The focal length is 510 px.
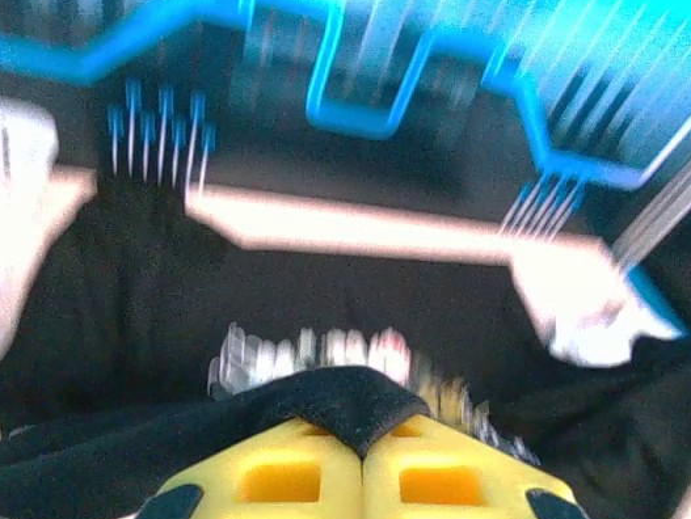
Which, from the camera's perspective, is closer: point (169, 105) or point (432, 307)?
point (169, 105)

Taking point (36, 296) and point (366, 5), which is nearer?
point (36, 296)

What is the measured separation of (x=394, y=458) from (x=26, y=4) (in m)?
0.621

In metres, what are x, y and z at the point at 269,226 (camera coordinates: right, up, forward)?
(-0.104, 0.046, 0.705)

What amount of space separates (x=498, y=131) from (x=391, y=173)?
0.166 meters

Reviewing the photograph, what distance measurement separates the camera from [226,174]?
2.293 feet

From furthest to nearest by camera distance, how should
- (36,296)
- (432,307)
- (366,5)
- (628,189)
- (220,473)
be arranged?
(628,189)
(432,307)
(366,5)
(36,296)
(220,473)

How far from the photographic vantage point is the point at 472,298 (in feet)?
2.396

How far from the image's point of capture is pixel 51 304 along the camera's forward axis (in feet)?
1.676

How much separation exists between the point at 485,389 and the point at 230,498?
23.59 inches

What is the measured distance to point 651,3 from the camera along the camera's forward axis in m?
0.620

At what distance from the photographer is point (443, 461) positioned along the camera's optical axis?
7.1 cm

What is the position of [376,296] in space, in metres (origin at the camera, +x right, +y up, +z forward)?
(0.042, -0.049, 0.672)

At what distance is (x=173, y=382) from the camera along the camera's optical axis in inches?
19.70

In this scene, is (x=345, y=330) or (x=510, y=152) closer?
(x=345, y=330)

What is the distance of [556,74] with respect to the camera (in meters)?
0.673

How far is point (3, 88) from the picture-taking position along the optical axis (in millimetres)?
566

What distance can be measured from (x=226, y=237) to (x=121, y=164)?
0.544 feet

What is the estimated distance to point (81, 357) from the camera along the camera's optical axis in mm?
486

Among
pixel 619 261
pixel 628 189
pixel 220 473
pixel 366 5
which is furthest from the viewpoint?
pixel 619 261

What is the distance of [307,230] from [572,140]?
0.424 meters

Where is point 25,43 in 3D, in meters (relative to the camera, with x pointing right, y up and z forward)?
(-0.340, 0.230, 0.538)
